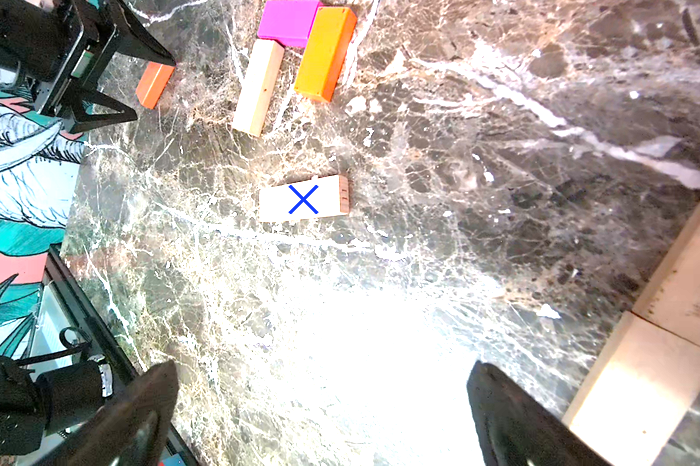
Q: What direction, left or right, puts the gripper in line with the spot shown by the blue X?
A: left
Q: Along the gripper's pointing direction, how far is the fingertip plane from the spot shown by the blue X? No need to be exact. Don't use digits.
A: fourteen centimetres
